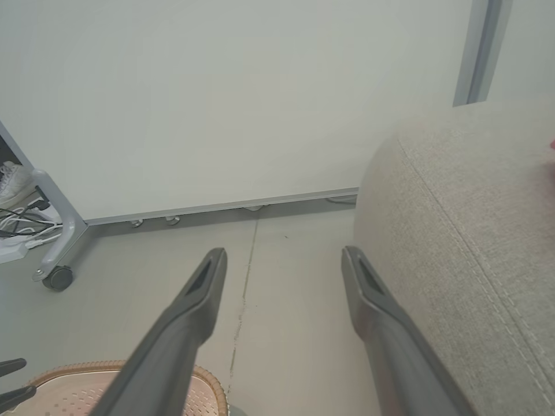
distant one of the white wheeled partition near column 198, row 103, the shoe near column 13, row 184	the shoe
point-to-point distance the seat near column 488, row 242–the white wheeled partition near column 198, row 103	574 millimetres
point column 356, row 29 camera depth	529 millimetres
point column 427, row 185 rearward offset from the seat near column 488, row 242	74 millimetres
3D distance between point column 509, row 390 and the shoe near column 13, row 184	1592 millimetres
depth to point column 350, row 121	628 millimetres
